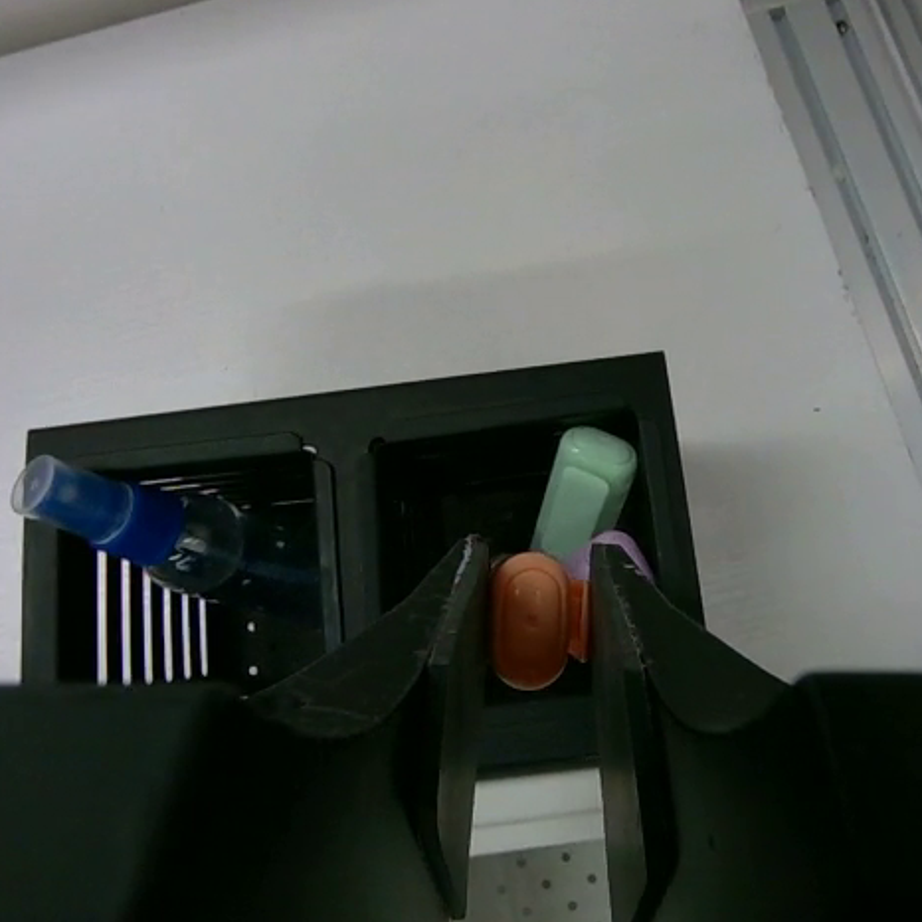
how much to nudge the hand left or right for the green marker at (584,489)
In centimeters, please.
My estimate is 1.3 centimeters to the right.

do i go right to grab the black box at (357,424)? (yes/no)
no

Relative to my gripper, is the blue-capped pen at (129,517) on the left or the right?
Easy: left.

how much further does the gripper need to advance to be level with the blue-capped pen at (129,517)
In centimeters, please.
Approximately 4.6 centimeters.

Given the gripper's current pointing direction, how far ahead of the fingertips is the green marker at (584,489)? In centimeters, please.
About 5.3 centimeters along the axis.

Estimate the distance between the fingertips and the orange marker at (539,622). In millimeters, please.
roughly 19 millimeters

